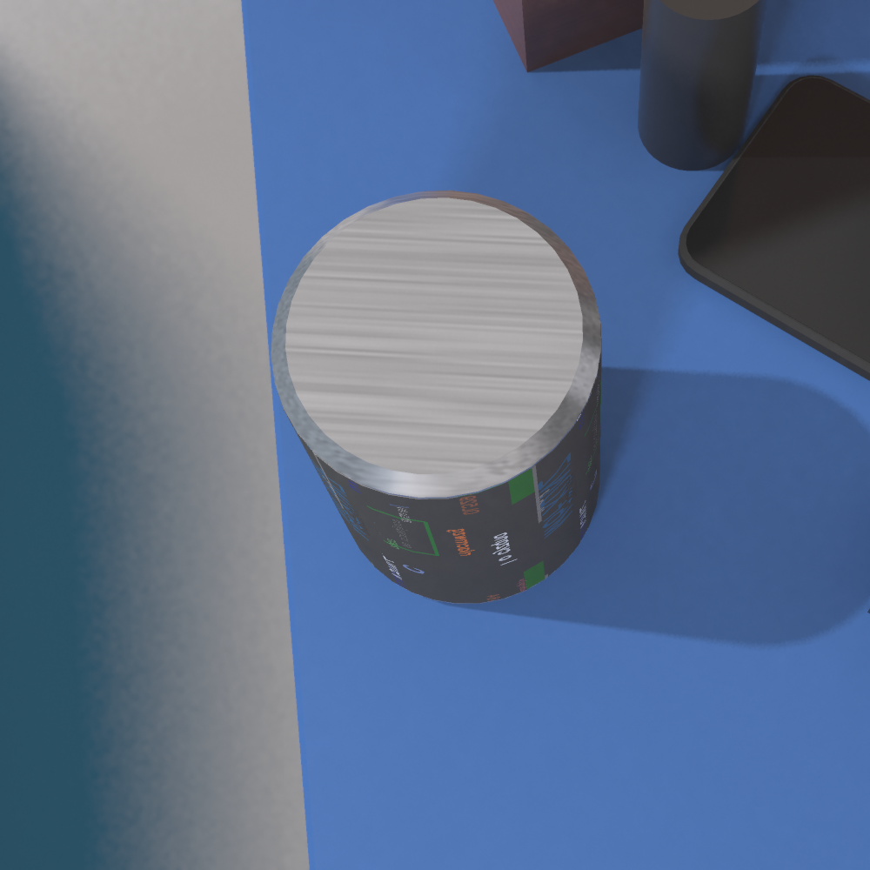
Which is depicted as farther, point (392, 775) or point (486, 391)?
point (392, 775)

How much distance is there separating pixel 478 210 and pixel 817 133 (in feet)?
0.514

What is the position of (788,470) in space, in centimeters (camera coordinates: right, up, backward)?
(9.9, -1.0, -44.5)

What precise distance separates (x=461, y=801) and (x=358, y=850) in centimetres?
3.0

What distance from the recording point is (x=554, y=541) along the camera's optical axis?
41.0 centimetres

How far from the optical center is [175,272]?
1160 millimetres

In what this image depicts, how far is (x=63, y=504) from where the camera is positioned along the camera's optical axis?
3.639ft

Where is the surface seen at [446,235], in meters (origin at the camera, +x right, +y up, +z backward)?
(0.003, 0.045, -0.357)

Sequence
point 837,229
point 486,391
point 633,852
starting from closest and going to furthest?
point 486,391 → point 633,852 → point 837,229

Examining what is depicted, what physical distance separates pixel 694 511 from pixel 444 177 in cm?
12.9

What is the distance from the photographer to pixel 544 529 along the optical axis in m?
0.392

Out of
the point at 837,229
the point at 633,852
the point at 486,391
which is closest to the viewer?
the point at 486,391

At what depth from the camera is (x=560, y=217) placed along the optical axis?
477 mm

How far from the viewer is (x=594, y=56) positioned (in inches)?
19.46

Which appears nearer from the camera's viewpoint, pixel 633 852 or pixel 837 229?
pixel 633 852

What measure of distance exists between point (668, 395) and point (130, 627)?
0.692 meters

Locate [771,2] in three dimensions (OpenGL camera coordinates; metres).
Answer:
(0.105, 0.135, -0.495)

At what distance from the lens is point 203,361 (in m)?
1.135

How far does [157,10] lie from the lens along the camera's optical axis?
4.054ft

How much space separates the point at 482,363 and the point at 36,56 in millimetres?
983

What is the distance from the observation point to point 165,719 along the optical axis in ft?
3.452

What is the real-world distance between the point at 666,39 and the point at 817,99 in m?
0.076
